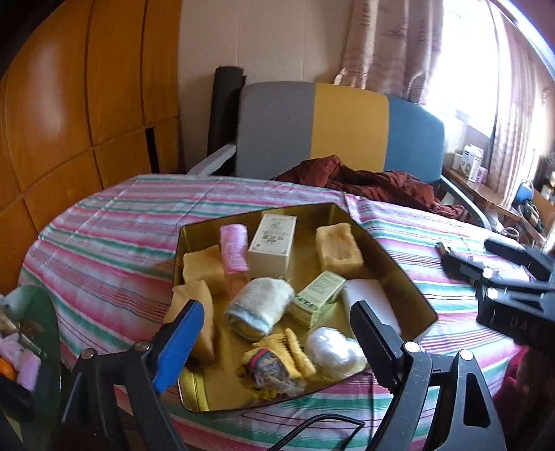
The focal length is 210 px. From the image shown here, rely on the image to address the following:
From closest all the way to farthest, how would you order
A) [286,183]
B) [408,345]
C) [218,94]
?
[408,345] → [286,183] → [218,94]

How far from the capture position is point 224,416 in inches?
5.94

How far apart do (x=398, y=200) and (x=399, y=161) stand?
47.6 centimetres

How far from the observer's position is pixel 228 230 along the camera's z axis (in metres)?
0.282

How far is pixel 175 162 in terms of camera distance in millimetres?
1211

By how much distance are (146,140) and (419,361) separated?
1.277 meters

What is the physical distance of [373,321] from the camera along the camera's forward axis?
88mm

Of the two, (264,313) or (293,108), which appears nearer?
(264,313)

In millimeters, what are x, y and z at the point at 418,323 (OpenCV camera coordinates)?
(178, 100, 210)

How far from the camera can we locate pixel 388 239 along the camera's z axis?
38.2cm

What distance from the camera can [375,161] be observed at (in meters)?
0.909

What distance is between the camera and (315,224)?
0.387m

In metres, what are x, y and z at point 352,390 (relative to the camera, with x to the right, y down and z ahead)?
(0.079, 0.152, 0.172)

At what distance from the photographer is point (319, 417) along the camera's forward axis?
0.495 ft

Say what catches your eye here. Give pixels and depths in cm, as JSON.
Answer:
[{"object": "striped table", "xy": [114, 243], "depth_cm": 35.2}, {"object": "green oil box", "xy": [317, 298], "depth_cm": 22.8}, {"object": "gold tin", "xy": [396, 270], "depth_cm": 25.0}]

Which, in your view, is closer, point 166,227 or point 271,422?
point 271,422

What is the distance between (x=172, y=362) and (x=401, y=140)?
1.161m

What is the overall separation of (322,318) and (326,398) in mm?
101
